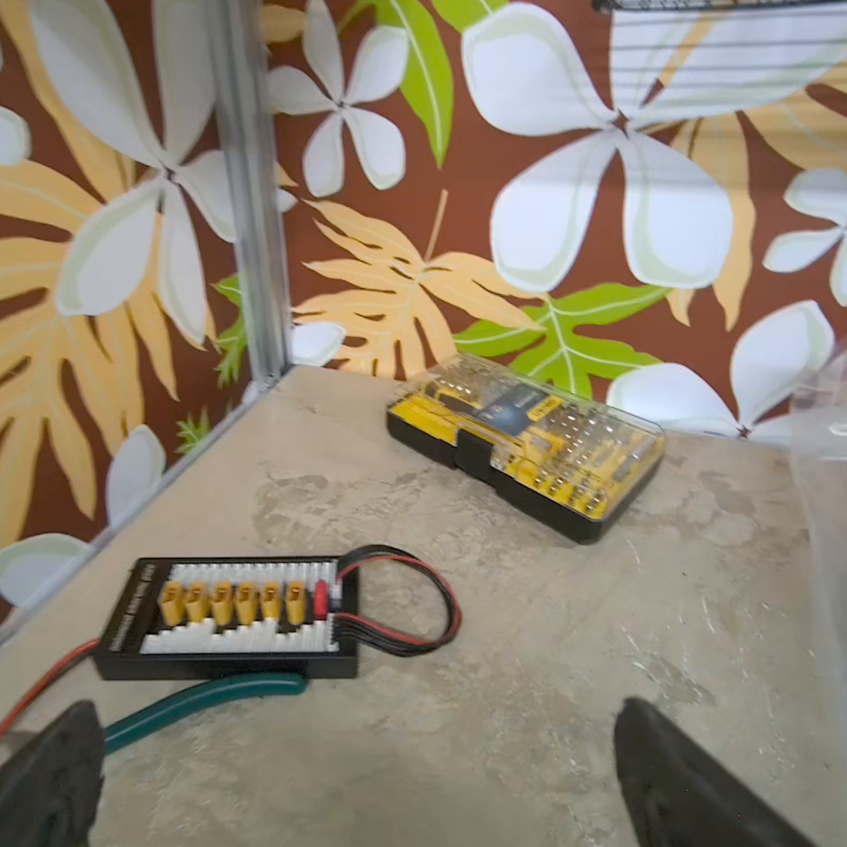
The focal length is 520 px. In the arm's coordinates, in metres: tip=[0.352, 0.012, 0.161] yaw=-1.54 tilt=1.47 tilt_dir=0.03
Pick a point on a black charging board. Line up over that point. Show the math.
Black charging board: pixel (230, 616)
Going straight down, the gripper lands: below the picture
Error right in the picture ≈ -0.077 m
Error up in the picture ≈ 0.139 m
Picture right, in the arm's axes = (cos(yaw), sin(yaw)) = (cos(-1.54), sin(-1.54)) = (0.031, -1.000)
Picture up, in the arm's axes = (-sin(yaw), cos(yaw)) = (1.000, 0.031)
Move = error right * picture right + error up * picture up = -0.077 * (0.031, -1.000) + 0.139 * (1.000, 0.031) = (0.137, 0.081) m
Goal = tip + move = (0.352, 0.012) + (0.137, 0.081) = (0.489, 0.093) m
Length of the move = sqrt(0.137^2 + 0.081^2) = 0.159 m
Lined up already (within 0.02 m)? 0.159 >= 0.02, so no
